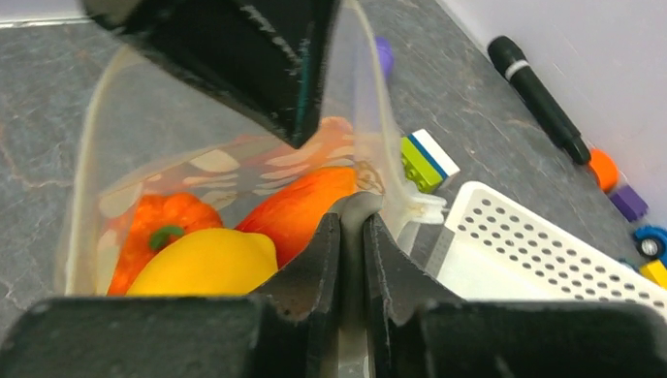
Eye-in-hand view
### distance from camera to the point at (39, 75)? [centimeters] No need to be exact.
43 centimeters

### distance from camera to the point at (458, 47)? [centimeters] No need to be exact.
63 centimeters

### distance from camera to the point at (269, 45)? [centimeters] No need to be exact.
12 centimeters

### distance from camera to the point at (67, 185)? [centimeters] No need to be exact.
37 centimeters

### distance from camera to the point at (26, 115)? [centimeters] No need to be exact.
40 centimeters

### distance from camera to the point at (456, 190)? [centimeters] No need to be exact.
47 centimeters

